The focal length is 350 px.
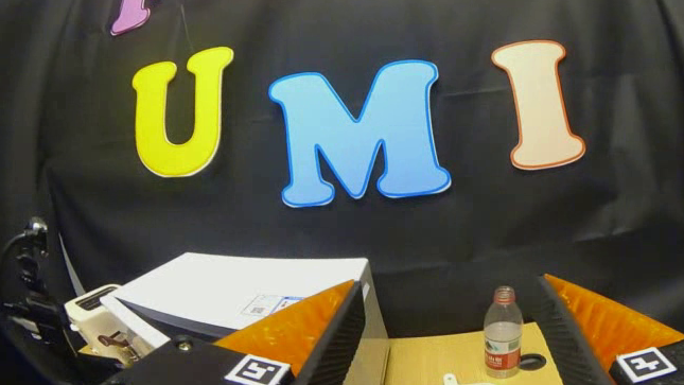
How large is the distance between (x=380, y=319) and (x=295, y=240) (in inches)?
9.87

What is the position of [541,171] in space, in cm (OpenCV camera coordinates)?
(39.4, -3.9, 59.3)

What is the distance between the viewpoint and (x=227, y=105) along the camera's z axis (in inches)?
27.24

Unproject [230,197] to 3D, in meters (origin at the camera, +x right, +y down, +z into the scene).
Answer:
(-0.249, 0.021, 0.726)

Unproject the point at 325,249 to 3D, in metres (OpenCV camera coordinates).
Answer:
(-0.040, 0.136, 0.708)

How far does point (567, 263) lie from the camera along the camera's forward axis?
23.52 inches

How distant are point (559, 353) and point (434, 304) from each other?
62.0cm

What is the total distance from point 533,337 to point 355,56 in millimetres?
734

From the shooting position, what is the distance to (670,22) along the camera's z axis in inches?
15.33

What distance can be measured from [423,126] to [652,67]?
55.1 cm

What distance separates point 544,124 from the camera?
576 mm

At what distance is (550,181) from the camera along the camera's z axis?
0.591 m

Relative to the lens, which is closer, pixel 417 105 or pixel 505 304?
pixel 505 304

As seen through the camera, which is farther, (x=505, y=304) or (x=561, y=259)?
(x=561, y=259)

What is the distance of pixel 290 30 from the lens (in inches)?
25.38

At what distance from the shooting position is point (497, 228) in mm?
630

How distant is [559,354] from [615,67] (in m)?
0.748

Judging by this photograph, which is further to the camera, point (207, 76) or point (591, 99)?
point (207, 76)

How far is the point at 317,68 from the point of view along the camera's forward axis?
64.8cm

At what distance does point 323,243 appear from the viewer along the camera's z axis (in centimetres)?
70.6

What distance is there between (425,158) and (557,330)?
1.840 feet
